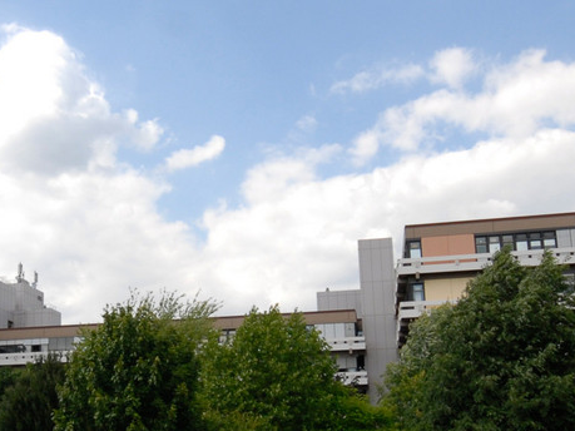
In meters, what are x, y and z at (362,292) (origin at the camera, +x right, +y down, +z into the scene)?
(5.37, 5.61, 69.70)

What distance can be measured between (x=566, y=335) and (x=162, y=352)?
52.4 ft

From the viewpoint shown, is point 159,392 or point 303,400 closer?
point 159,392

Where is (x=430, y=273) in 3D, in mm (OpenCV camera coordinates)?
(8783, 3634, 60271)

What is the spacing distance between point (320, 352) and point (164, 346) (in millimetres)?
17442

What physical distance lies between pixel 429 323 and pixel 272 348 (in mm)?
9223

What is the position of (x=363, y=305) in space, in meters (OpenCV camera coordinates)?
(5.45, 6.51, 69.52)

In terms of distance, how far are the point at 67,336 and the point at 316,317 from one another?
21468 mm

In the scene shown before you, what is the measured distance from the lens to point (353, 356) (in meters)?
69.8

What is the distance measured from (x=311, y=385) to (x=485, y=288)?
29.3 ft

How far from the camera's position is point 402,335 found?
66449mm

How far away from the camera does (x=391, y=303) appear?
68.8 m

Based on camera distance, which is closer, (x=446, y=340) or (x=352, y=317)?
(x=446, y=340)

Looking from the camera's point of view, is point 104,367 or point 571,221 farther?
point 571,221

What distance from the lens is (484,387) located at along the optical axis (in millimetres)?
35017

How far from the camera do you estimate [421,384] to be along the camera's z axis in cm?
3831

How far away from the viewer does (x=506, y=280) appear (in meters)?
37.1

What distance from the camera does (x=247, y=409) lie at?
40.2 m

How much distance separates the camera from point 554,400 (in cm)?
3458

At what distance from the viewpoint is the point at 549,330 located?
3584 centimetres

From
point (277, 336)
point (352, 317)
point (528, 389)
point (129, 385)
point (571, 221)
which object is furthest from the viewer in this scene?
point (352, 317)

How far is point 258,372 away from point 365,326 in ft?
97.0

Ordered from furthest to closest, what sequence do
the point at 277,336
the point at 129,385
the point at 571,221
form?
the point at 571,221, the point at 277,336, the point at 129,385
